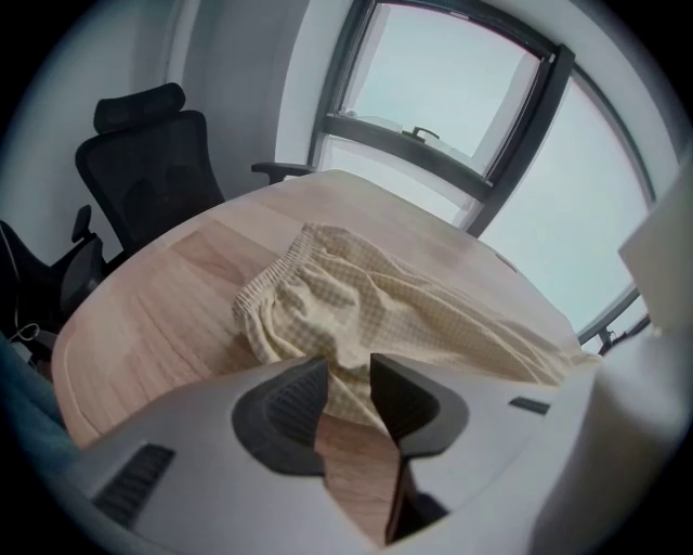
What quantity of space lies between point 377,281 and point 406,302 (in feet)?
0.122

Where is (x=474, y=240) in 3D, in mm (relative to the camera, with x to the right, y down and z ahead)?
(419, -118, 454)

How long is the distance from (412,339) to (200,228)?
298 mm

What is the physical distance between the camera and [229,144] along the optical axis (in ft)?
1.842

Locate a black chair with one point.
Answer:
(153,163)

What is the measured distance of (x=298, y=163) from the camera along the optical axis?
0.711 meters

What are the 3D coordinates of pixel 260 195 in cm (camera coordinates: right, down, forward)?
(-16.7, -15.2, 27.0)

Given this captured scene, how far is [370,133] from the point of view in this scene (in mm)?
625

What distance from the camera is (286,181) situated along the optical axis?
13.48 inches

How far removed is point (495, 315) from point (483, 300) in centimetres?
4.6

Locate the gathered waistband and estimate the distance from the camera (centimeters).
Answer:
[271,284], 12.6 centimeters

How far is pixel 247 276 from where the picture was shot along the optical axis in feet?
0.497

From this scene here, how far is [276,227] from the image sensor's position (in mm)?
218

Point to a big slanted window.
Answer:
[454, 98]

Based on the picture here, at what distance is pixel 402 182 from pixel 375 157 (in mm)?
188

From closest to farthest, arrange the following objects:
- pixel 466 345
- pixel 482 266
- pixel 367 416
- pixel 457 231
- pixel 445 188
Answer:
pixel 367 416 → pixel 466 345 → pixel 482 266 → pixel 457 231 → pixel 445 188

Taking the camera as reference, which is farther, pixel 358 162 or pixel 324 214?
pixel 358 162

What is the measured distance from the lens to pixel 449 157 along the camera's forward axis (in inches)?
22.37

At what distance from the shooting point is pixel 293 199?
285 mm

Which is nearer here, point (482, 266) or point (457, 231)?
point (482, 266)
